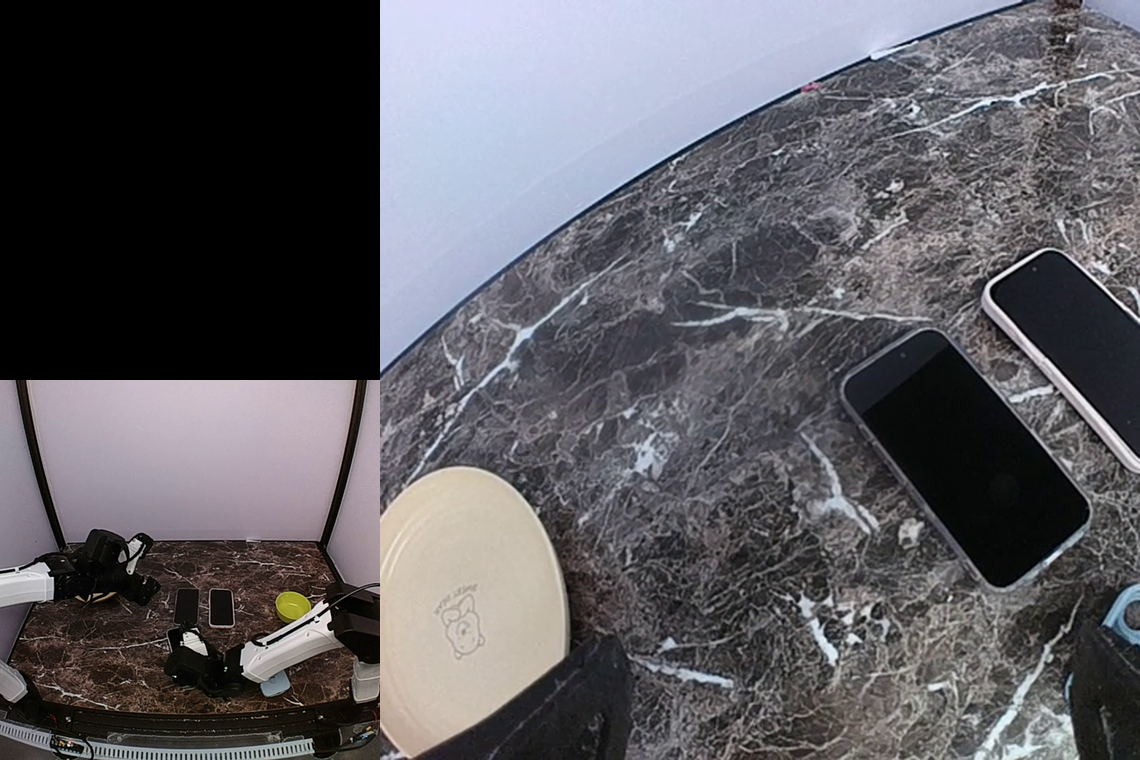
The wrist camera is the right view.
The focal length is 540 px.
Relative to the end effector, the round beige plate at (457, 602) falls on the left.
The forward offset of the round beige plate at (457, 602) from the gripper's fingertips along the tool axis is 12.6cm.
